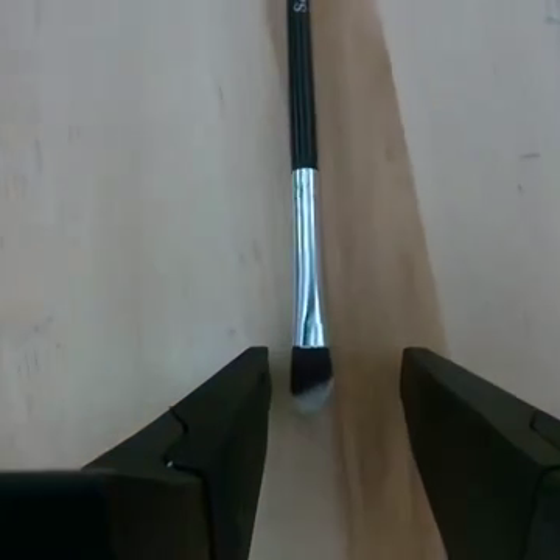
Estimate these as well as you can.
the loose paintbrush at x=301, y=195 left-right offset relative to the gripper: Left by 1 centimeter.
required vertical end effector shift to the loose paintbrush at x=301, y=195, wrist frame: Up by 4 centimeters.
